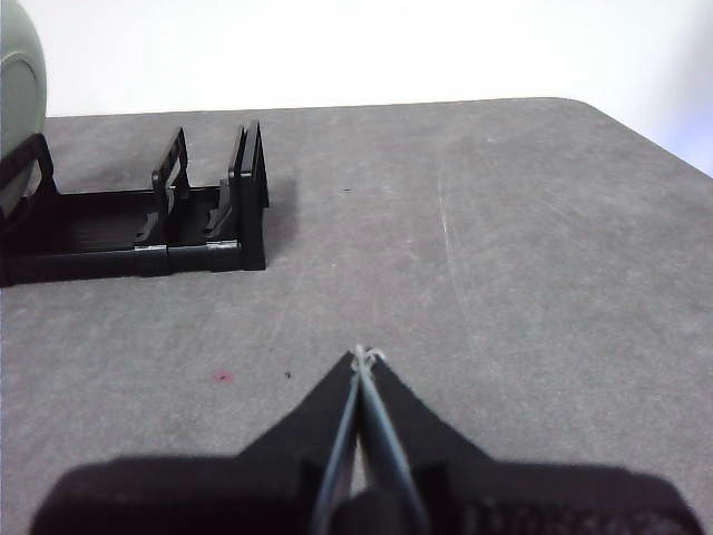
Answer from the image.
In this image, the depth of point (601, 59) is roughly 722 mm.
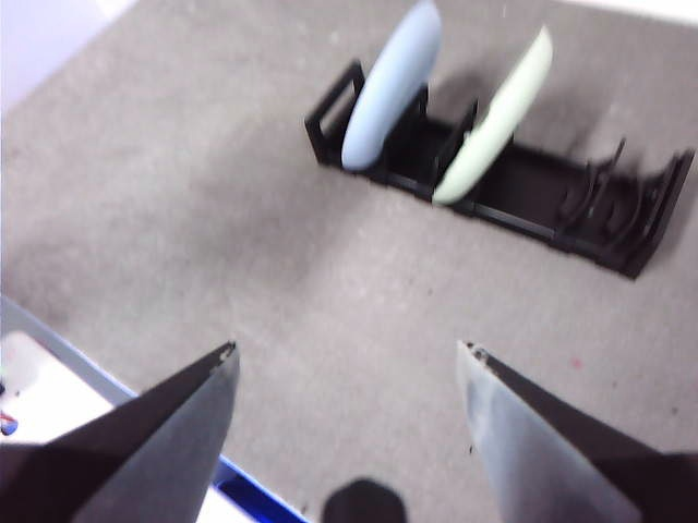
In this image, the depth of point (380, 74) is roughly 476 mm.
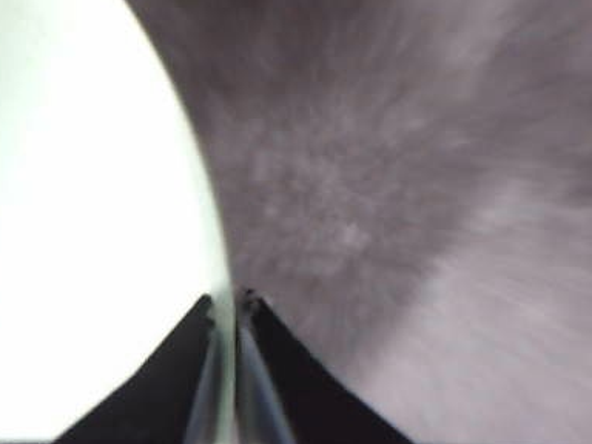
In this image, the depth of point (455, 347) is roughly 190 mm.
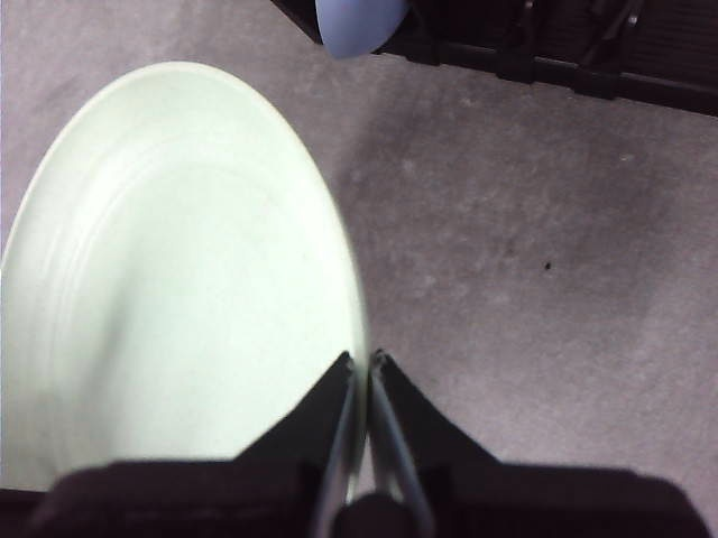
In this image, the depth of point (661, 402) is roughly 285 mm.
